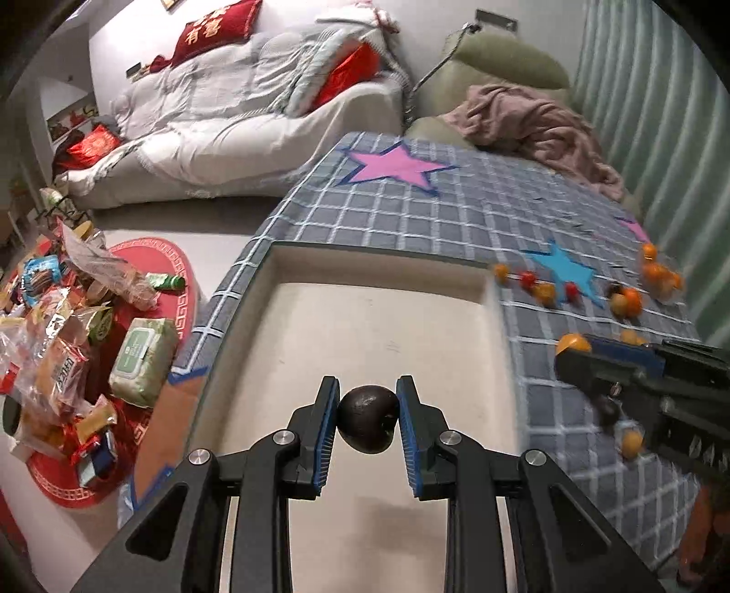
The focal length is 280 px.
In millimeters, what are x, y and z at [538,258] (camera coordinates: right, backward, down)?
(217, -307, -68)

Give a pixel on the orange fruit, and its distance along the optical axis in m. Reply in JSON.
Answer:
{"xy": [573, 342], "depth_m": 0.119}

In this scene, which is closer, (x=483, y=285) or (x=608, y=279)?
(x=483, y=285)

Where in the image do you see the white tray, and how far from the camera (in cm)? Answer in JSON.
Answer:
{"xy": [379, 269], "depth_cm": 26.4}

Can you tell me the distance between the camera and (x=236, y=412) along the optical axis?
0.181 metres

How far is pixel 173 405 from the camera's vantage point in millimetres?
177

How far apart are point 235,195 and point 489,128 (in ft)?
3.535

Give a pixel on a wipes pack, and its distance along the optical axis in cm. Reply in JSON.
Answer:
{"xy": [142, 361], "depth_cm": 33.8}

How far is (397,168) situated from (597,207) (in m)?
0.463

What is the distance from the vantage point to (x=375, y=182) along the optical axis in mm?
397

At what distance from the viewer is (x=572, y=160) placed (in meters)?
0.682

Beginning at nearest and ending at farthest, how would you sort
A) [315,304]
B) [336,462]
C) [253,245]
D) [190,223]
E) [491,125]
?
[336,462]
[315,304]
[253,245]
[491,125]
[190,223]

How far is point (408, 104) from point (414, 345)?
1.089m

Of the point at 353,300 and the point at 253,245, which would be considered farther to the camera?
the point at 253,245

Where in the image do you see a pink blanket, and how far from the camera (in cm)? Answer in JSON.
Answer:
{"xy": [539, 119], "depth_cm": 67.8}

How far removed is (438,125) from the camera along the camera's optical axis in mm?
780

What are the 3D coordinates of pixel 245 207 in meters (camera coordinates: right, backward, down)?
(-0.619, -1.254, -0.527)

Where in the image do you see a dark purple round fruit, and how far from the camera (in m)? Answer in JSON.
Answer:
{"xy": [367, 424], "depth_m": 0.102}

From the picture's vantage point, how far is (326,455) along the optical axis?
79mm

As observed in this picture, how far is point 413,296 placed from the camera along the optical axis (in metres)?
0.255

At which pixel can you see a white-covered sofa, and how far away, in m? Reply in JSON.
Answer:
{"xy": [237, 119], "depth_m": 0.981}

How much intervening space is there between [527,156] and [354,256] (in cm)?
92.7

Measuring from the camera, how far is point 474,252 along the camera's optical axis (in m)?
0.302
